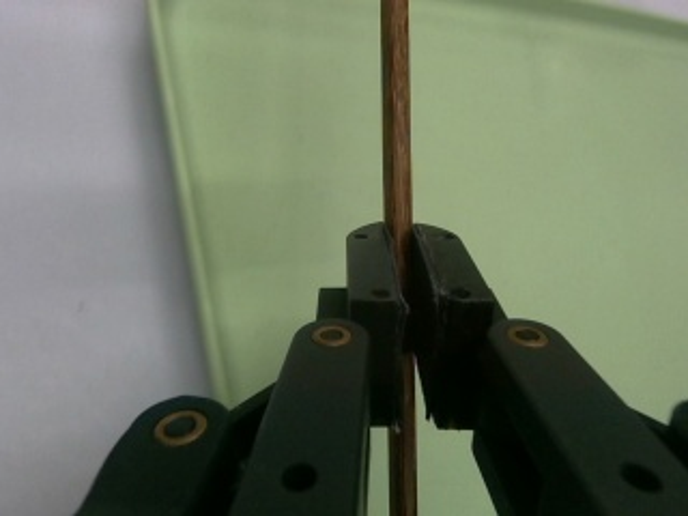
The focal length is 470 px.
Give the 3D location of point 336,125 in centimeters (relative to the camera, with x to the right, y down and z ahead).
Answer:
(-0.3, -4.6, 16.3)

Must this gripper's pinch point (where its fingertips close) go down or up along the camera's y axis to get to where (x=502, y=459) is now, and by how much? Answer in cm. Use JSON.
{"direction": "down", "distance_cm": 2.9}

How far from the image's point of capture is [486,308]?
0.076 meters

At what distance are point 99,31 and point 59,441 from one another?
0.379 ft

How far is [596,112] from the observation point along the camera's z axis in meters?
0.235

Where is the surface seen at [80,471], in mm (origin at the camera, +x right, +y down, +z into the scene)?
(-64, 52, 113)

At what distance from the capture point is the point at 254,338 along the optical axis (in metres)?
0.134

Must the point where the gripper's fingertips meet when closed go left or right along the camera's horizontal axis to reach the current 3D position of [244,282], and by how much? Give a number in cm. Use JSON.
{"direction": "left", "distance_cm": 4.1}

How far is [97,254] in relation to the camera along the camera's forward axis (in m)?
0.126

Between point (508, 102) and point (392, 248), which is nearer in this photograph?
point (392, 248)

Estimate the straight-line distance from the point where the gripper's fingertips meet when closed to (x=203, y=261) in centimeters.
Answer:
5.5

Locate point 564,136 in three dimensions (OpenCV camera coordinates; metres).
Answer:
(0.104, -0.058, 0.218)

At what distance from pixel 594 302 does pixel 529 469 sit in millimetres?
161

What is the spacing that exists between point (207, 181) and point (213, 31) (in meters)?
0.052

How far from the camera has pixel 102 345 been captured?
121 millimetres

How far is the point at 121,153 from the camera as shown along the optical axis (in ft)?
0.441

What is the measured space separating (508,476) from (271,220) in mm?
99

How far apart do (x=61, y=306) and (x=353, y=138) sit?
10.4 cm

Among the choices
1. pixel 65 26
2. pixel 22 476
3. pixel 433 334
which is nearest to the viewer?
pixel 433 334

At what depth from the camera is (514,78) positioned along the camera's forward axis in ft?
0.695

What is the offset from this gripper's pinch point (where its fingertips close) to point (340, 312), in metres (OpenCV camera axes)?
(-0.013, 0.008, -0.028)

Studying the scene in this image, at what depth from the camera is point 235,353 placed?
0.130 m

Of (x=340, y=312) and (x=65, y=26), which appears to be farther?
(x=65, y=26)

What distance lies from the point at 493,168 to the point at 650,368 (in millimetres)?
118

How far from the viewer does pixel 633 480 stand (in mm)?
49

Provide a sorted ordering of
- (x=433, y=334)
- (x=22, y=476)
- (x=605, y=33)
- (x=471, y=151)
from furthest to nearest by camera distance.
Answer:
(x=605, y=33)
(x=471, y=151)
(x=22, y=476)
(x=433, y=334)
